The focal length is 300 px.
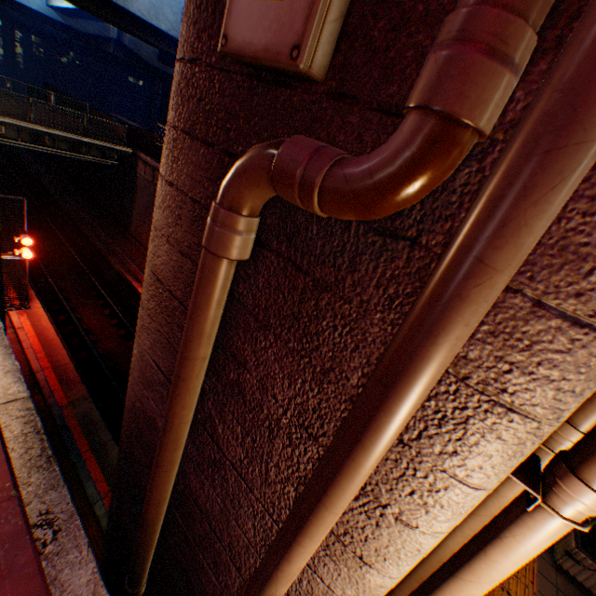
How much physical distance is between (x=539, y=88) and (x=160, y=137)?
31.4 meters

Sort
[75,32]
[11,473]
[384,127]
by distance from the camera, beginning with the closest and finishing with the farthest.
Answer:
1. [384,127]
2. [11,473]
3. [75,32]

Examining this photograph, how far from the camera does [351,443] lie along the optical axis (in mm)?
1106

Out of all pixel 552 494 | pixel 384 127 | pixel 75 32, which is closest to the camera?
pixel 384 127

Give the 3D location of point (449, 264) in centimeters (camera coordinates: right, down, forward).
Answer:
(43, -10, 84)

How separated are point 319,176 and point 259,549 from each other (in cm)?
249

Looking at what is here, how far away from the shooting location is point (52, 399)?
1002 centimetres

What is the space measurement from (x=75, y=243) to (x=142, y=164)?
25.9 ft

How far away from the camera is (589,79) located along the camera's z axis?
2.04ft

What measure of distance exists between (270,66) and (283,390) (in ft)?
5.48

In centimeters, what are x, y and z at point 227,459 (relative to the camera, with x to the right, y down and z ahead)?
(-53, 121, 224)

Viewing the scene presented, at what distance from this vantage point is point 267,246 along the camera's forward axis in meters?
1.72

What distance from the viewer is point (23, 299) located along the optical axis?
42.7 ft

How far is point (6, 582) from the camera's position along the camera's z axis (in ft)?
5.77

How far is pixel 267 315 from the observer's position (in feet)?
5.85

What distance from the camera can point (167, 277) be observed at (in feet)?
8.12

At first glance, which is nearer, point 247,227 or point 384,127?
point 384,127

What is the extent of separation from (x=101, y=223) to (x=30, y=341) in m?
14.9

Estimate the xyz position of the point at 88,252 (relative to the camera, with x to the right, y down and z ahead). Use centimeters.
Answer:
(-1473, -318, 2100)

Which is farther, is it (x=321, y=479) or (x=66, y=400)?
(x=66, y=400)

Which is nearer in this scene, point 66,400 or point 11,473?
point 11,473

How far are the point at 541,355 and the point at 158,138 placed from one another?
31536 millimetres

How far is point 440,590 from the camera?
1784 millimetres
